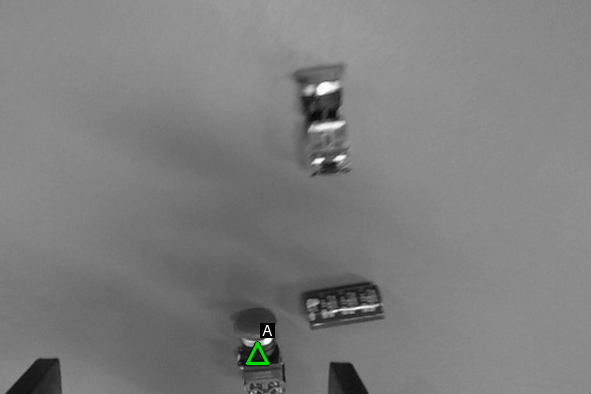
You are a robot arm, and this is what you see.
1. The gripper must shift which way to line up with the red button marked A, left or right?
right
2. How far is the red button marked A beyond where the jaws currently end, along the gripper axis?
around 21.7 centimeters
